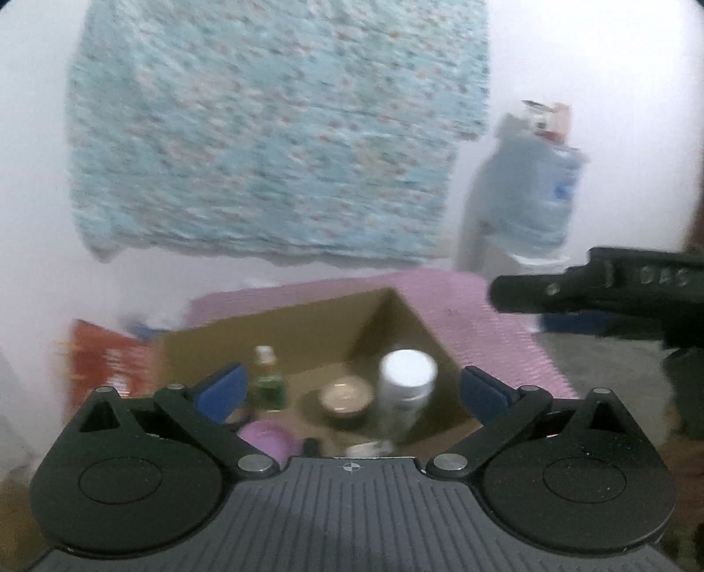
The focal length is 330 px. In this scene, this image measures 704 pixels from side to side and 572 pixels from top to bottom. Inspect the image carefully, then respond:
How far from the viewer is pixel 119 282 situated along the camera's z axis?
3.070 feet

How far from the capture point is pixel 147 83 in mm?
635

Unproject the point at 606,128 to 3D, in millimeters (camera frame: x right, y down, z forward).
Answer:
(1090, -679, 952)

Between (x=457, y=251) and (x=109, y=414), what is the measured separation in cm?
121.1

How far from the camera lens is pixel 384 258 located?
1.102m

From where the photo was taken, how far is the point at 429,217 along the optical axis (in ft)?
3.459

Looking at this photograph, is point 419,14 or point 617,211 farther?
point 617,211

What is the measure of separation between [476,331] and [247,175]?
0.736 meters

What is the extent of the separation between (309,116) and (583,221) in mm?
1221

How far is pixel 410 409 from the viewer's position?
0.296 meters

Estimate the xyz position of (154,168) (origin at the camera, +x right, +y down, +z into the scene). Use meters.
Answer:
(-0.576, -0.344, 0.776)

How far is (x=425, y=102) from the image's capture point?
0.849 metres

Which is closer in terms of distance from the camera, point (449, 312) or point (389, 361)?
point (389, 361)

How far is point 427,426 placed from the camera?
0.347 meters

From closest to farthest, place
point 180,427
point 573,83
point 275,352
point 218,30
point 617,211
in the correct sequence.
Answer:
point 180,427 → point 275,352 → point 218,30 → point 573,83 → point 617,211

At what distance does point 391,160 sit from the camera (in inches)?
36.76

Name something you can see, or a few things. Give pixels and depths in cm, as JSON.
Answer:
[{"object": "round tin", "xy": [346, 396], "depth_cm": 34.1}, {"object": "red package", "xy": [106, 361], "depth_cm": 62.1}, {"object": "open cardboard box", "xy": [308, 326], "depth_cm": 39.0}, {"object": "white-lidded jar", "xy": [407, 381], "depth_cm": 28.5}, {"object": "green dropper bottle", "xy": [269, 381], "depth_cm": 34.0}]

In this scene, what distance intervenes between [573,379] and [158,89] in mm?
1635
